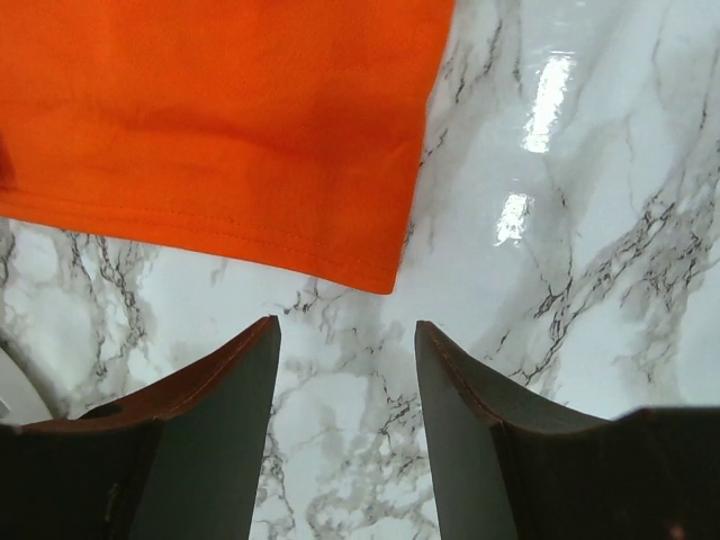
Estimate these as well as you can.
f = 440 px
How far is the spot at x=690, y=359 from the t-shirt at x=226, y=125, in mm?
232

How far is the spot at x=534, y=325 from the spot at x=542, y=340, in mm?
10

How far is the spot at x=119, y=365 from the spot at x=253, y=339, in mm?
172

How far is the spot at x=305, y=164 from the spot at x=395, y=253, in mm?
54

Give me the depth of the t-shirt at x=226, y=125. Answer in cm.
17.2

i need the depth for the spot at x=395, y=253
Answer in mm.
194

